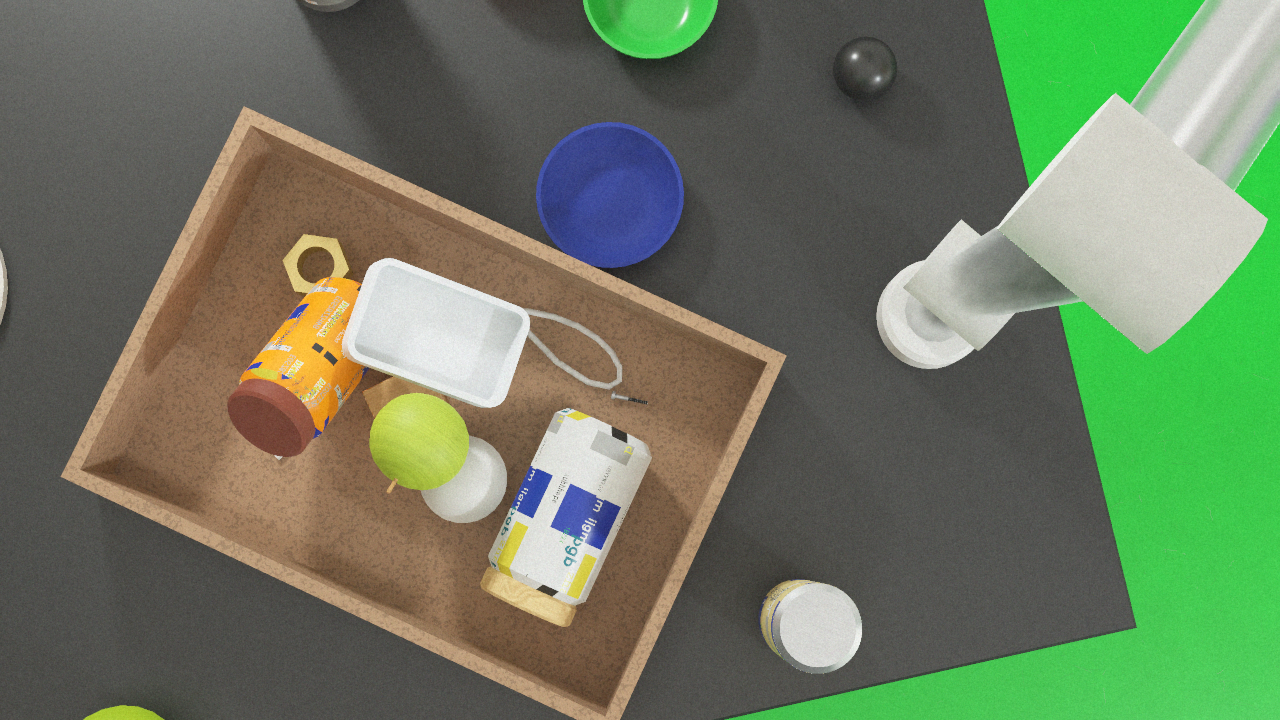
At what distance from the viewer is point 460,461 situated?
1136 mm

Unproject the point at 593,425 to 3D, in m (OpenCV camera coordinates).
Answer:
(-0.029, 0.041, 1.158)

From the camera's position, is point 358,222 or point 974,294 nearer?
point 974,294

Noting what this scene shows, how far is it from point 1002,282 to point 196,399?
65.8cm

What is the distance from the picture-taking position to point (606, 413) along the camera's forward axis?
122.6 cm

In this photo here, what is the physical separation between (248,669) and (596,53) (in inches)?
18.64

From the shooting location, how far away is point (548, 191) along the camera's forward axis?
1226 mm

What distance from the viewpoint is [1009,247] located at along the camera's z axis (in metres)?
0.688

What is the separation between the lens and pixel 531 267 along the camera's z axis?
1.233m

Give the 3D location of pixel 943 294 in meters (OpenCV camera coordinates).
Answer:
(0.169, -0.037, 1.027)

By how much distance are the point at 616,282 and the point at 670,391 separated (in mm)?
102

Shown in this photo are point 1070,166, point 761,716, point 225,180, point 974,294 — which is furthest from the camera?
point 761,716

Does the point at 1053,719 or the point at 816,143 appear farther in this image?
the point at 1053,719

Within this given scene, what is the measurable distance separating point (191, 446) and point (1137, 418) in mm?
1144

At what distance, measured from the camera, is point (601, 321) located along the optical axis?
1232mm

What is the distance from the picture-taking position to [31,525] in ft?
4.005

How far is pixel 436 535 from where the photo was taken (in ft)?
3.995
